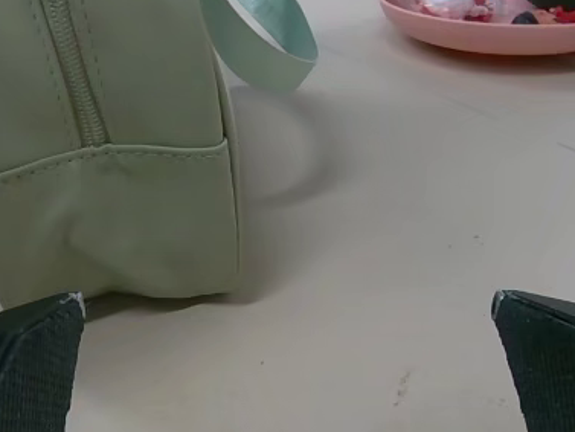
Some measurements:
Prompt: I'd like the distance from the camera to the spot at (0, 212).
Response: 0.194 meters

Prompt: I'd like the distance from the camera to the spot at (202, 104).
Response: 0.194 meters

Prompt: I'd like the distance from the camera to the spot at (17, 251).
Response: 0.201 meters

Prompt: I'd like the distance from the camera to the spot at (69, 374).
Response: 0.088 meters

